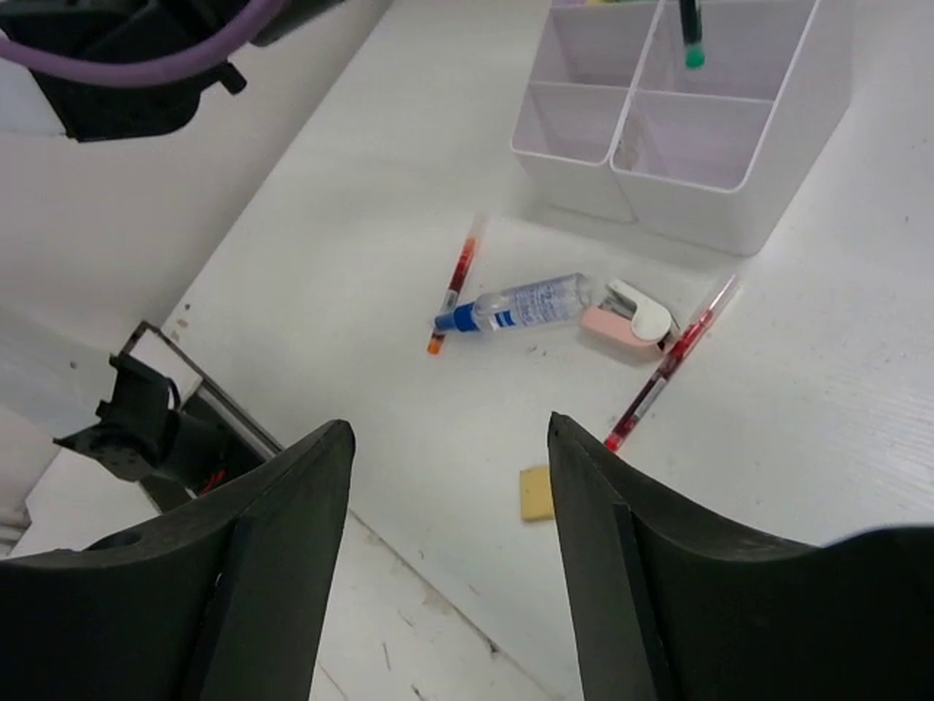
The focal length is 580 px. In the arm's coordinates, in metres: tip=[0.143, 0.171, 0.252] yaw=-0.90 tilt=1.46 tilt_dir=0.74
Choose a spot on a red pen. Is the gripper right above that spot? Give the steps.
Red pen: pixel (686, 343)
Going straight down, the gripper lands at: (676, 584)
Gap right in the image: about 0.036 m
Gap up in the image: about 0.142 m
Image right, in the arm's axes = (cos(yaw), sin(yaw)) = (cos(-0.90), sin(-0.90)) = (0.622, -0.783)
Image up, in the arm's axes = (-sin(yaw), cos(yaw)) = (0.783, 0.622)
Move = gap right * image right + gap up * image up = 0.036 * (0.622, -0.783) + 0.142 * (0.783, 0.622) = (0.134, 0.060) m
New position = tip + move = (0.143, 0.171) + (0.134, 0.060) = (0.277, 0.231) m
Length of the move = sqrt(0.134^2 + 0.060^2) = 0.147 m
Lined up (within 0.02 m)? 0.147 >= 0.02, so no
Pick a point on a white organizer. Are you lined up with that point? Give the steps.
White organizer: pixel (702, 154)
Going straight down, the gripper lands at: (676, 584)
Gap right in the image: about 0.081 m
Gap up in the image: about 0.256 m
Image right, in the arm's axes = (cos(yaw), sin(yaw)) = (cos(-0.90), sin(-0.90)) = (0.622, -0.783)
Image up, in the arm's axes = (-sin(yaw), cos(yaw)) = (0.783, 0.622)
Move = gap right * image right + gap up * image up = 0.081 * (0.622, -0.783) + 0.256 * (0.783, 0.622) = (0.251, 0.096) m
New position = tip + move = (0.143, 0.171) + (0.251, 0.096) = (0.394, 0.267) m
Length of the move = sqrt(0.251^2 + 0.096^2) = 0.269 m
Lined up (within 0.02 m)? 0.269 >= 0.02, so no
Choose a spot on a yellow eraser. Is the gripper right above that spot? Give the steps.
Yellow eraser: pixel (536, 503)
Going straight down, the gripper lands at: (676, 584)
Gap right in the image: about -0.077 m
Gap up in the image: about 0.057 m
Image right, in the arm's axes = (cos(yaw), sin(yaw)) = (cos(-0.90), sin(-0.90)) = (0.622, -0.783)
Image up, in the arm's axes = (-sin(yaw), cos(yaw)) = (0.783, 0.622)
Move = gap right * image right + gap up * image up = -0.077 * (0.622, -0.783) + 0.057 * (0.783, 0.622) = (-0.003, 0.096) m
New position = tip + move = (0.143, 0.171) + (-0.003, 0.096) = (0.140, 0.267) m
Length of the move = sqrt((-0.003)^2 + 0.096^2) = 0.096 m
Lined up (within 0.02 m)? 0.096 >= 0.02, so no
